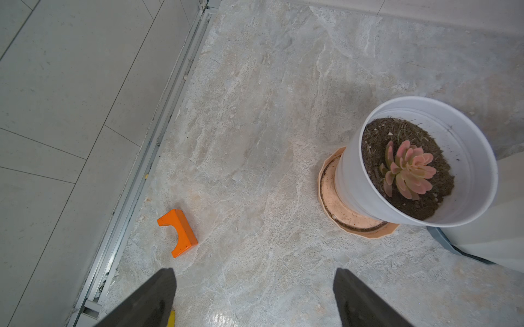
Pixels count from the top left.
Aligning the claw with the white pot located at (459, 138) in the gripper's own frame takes 22.6 centimeters right and 2.9 centimeters up.
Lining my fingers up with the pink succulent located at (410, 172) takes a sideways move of 17.2 centimeters right.
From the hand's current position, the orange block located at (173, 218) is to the left.
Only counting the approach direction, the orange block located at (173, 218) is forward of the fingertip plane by 14.8 centimeters.
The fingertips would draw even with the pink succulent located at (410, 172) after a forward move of 11.7 centimeters.
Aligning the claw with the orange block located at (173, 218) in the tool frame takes 11.8 centimeters left and 9.0 centimeters down.
